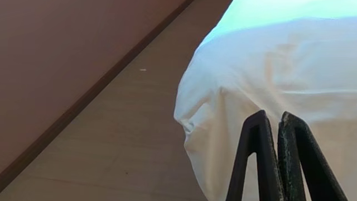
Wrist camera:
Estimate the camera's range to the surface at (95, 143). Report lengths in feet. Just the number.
4.3
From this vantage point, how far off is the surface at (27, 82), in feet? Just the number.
4.1
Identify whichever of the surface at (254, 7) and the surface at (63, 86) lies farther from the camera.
surface at (63, 86)
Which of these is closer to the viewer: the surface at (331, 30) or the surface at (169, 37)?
surface at (331, 30)
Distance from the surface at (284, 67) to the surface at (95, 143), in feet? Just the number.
3.2
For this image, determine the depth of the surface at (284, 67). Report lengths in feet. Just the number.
1.5
